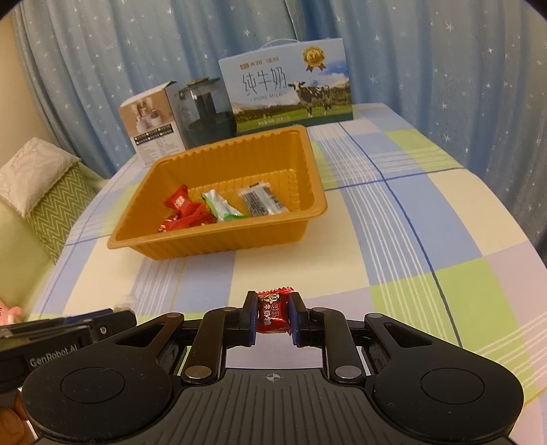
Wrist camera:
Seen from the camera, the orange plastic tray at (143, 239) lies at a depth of 10.8 inches.
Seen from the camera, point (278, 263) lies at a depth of 11.5 inches.
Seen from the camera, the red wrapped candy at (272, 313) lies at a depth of 5.0 inches.
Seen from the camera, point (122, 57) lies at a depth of 28.1 inches.
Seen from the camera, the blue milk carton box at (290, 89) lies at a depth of 19.8 inches.
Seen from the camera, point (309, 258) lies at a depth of 11.3 inches.
